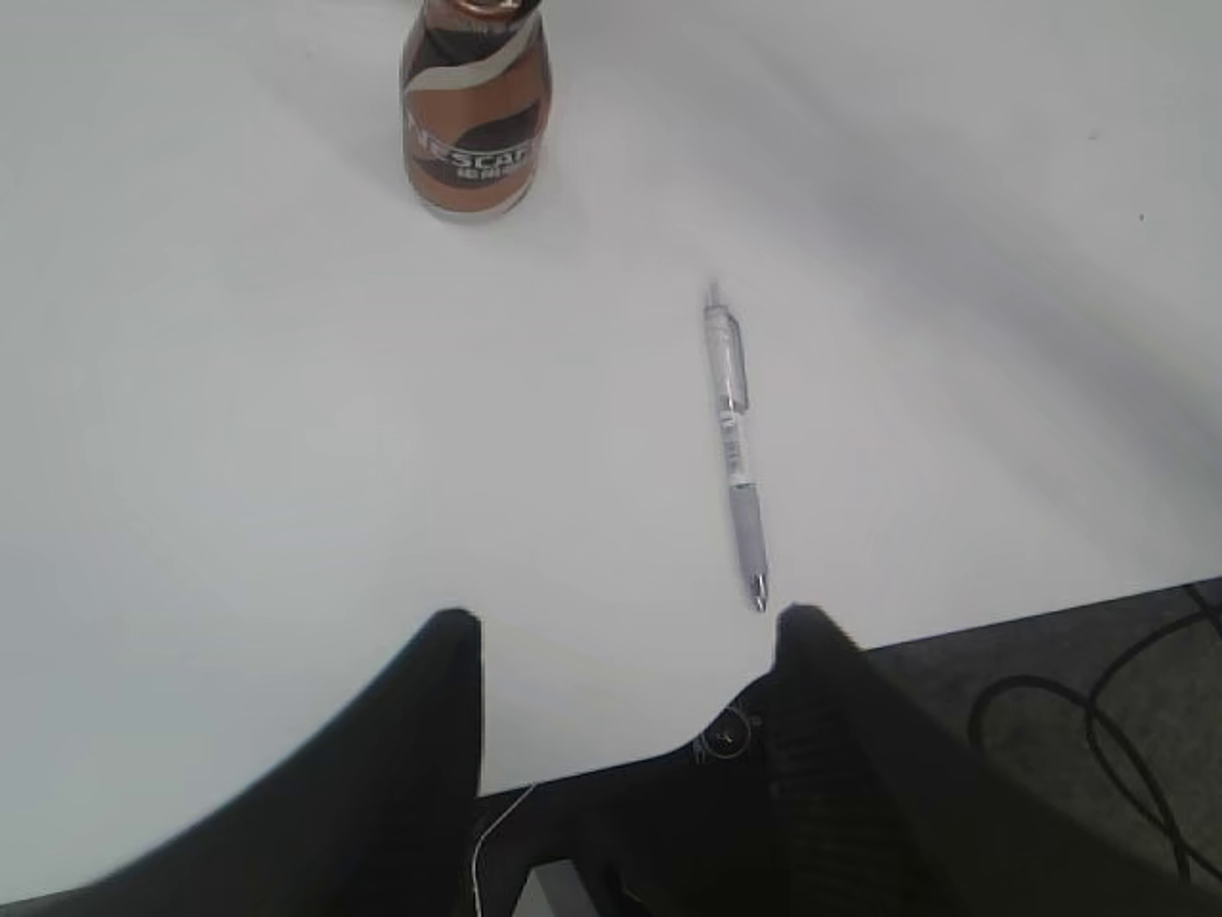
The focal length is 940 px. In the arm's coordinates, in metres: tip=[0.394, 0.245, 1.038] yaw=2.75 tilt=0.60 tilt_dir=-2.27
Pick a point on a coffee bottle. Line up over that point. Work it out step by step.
Coffee bottle: at (478, 71)
Spot straight below the gripper: (483, 634)
Error right in the image ~ -0.016 m
Error up in the image ~ 0.187 m
Image right, in the arm's axes = (cos(yaw), sin(yaw)) = (cos(2.75), sin(2.75)) = (-0.924, 0.382)
Image up, in the arm's axes = (-sin(yaw), cos(yaw)) = (-0.382, -0.924)
Move = error right * image right + error up * image up = -0.016 * (-0.924, 0.382) + 0.187 * (-0.382, -0.924) = (-0.057, -0.179) m
New position = tip + move = (0.394, 0.245) + (-0.057, -0.179) = (0.337, 0.066) m
Length of the move = sqrt((-0.057)**2 + (-0.179)**2) = 0.188 m
Lined up already (within 0.02 m)? 0.188 >= 0.02, so no
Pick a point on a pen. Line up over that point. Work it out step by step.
Pen: at (722, 333)
Spot straight below the gripper: (483, 634)
Error right in the image ~ 0.103 m
Error up in the image ~ 0.133 m
Image right, in the arm's axes = (cos(yaw), sin(yaw)) = (cos(2.75), sin(2.75)) = (-0.924, 0.382)
Image up, in the arm's axes = (-sin(yaw), cos(yaw)) = (-0.382, -0.924)
Move = error right * image right + error up * image up = 0.103 * (-0.924, 0.382) + 0.133 * (-0.382, -0.924) = (-0.146, -0.084) m
New position = tip + move = (0.394, 0.245) + (-0.146, -0.084) = (0.248, 0.161) m
Length of the move = sqrt((-0.146)**2 + (-0.084)**2) = 0.168 m
Lined up already (within 0.02 m)? 0.168 >= 0.02, so no
